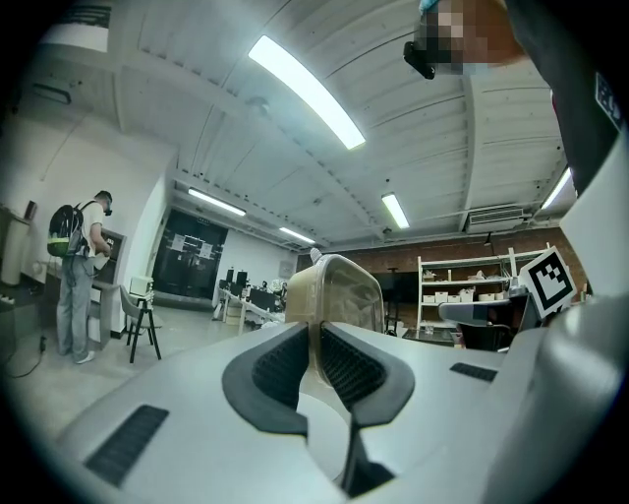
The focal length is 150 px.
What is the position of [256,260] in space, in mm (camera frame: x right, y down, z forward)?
(-1951, 323, 4927)

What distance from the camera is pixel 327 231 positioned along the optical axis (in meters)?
4.738

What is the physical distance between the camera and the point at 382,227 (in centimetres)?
396.8

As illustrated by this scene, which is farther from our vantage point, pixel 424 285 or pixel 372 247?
pixel 372 247

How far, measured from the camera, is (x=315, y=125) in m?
1.511

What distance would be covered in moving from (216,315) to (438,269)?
5866mm

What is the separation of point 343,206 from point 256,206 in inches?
84.59

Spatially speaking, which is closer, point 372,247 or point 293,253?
point 372,247

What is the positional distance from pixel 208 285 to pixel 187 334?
7.743 feet

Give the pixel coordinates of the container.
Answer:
(334,293)

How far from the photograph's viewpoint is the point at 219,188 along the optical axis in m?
2.870

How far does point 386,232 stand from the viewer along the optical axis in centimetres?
328.7

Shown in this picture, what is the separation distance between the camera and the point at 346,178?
238.2cm

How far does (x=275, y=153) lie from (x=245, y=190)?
1.330m

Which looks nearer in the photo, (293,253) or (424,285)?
(424,285)

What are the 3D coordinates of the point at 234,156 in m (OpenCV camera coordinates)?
(-1.271, -1.536, 2.020)

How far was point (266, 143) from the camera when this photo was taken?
1.806 metres

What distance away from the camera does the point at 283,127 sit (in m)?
1.555
